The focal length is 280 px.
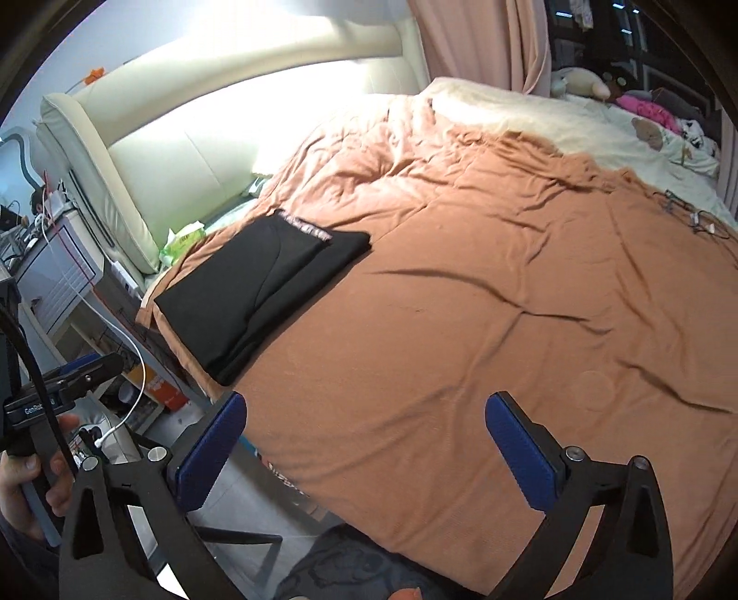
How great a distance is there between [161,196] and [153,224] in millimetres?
90

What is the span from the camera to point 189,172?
74.9 centimetres

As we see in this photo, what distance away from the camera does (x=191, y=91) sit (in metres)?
0.654

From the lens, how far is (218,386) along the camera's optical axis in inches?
15.43

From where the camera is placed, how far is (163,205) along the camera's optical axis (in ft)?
2.299

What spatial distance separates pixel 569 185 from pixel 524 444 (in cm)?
68.4

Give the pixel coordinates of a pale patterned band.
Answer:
(306, 226)

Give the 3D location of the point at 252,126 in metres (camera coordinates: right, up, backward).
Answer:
(-0.450, 0.734, -0.923)

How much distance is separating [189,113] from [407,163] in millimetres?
764

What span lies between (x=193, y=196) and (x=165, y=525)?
1007 millimetres

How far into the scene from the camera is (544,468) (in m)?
0.066

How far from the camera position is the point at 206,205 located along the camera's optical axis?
0.838m

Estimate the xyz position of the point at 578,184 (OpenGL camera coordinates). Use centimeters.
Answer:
(48.2, 29.6, -49.7)

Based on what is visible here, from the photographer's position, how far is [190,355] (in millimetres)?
432

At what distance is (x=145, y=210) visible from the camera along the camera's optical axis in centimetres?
65.0
